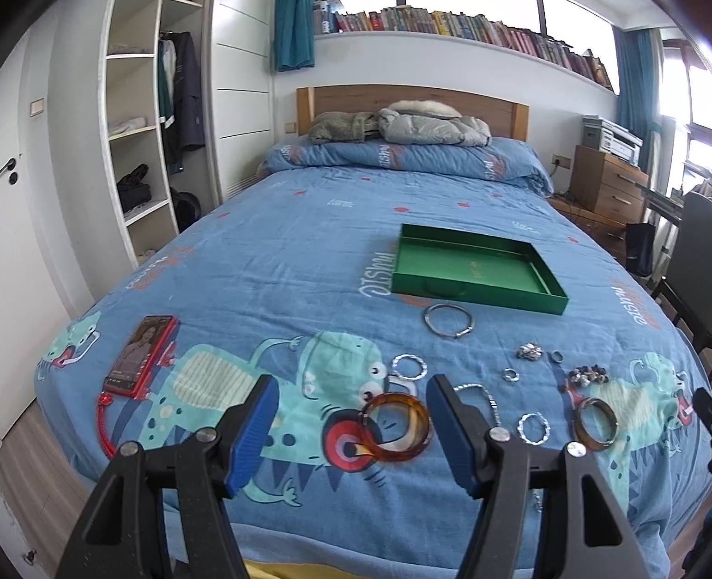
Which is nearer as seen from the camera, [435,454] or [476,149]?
[435,454]

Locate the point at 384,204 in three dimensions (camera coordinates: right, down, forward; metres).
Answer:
(0.085, -0.256, 0.820)

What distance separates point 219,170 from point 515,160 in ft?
5.231

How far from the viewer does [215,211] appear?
0.921 meters

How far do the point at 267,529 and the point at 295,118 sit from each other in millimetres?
2186

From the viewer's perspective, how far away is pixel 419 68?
1420 millimetres

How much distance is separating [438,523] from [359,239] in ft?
1.731

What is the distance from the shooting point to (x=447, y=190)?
1.015 metres

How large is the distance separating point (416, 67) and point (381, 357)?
193.4cm

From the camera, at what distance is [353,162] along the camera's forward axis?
4.485ft

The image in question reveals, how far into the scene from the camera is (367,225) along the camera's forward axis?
673 mm

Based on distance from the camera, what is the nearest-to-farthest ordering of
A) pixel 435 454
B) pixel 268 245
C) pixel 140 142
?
pixel 435 454 < pixel 268 245 < pixel 140 142

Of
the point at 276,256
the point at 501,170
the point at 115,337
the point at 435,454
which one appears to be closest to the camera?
the point at 435,454

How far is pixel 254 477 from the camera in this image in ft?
0.696

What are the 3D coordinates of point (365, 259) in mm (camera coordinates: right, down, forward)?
(17, -55, 522)

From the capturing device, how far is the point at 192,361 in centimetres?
32.7

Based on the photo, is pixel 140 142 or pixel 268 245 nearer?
pixel 268 245

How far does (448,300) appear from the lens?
417mm

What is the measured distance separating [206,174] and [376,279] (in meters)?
1.398

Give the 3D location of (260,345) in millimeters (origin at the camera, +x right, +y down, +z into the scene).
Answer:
(-123, 72, 348)

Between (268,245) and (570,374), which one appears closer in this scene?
(570,374)

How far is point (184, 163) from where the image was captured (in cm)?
130.0

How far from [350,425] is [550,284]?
431 millimetres
